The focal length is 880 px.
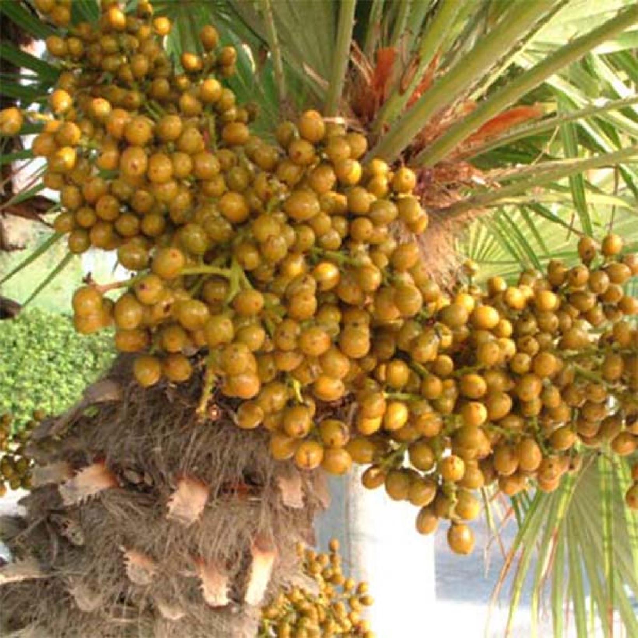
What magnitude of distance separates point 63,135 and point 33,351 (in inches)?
240

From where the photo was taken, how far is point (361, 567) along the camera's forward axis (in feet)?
7.17

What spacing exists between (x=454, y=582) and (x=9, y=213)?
4.91 metres

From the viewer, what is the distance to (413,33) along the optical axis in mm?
1046

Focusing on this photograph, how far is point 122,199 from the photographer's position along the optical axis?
0.78 metres

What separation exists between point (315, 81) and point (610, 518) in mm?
916

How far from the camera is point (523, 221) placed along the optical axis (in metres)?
2.10

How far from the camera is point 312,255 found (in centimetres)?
79

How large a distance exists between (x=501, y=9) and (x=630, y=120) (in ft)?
1.12

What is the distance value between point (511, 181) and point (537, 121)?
0.10 m

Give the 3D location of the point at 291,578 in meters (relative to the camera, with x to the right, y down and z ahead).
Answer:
(-0.04, 0.37, 1.25)

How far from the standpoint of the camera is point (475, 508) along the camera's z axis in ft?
2.66

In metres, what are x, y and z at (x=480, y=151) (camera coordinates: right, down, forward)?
(0.19, -0.20, 1.06)

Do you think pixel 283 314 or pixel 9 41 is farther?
pixel 9 41

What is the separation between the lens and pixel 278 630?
147 cm

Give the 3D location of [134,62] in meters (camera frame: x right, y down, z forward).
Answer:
(-0.18, -0.25, 0.87)

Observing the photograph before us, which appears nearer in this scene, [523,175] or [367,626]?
[523,175]

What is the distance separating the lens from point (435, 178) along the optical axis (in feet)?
3.44

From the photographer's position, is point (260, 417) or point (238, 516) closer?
point (260, 417)

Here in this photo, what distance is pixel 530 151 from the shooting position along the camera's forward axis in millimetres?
1376

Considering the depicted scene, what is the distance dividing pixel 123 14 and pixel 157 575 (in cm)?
66

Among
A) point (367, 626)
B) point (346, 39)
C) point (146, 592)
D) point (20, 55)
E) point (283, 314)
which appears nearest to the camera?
point (283, 314)

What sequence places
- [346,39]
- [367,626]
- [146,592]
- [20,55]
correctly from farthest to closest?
[367,626]
[20,55]
[146,592]
[346,39]
